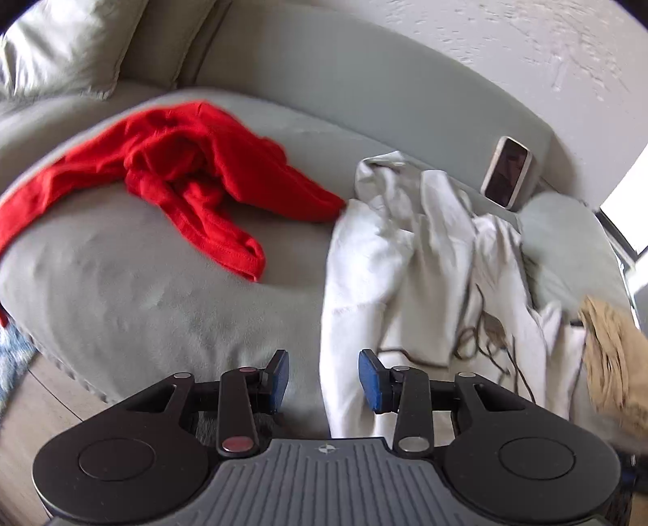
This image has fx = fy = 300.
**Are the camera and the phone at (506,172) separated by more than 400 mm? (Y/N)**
Y

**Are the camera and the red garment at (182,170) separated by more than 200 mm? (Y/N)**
Y

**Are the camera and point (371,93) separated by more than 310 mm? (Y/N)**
Y

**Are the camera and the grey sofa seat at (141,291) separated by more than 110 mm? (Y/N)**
Y

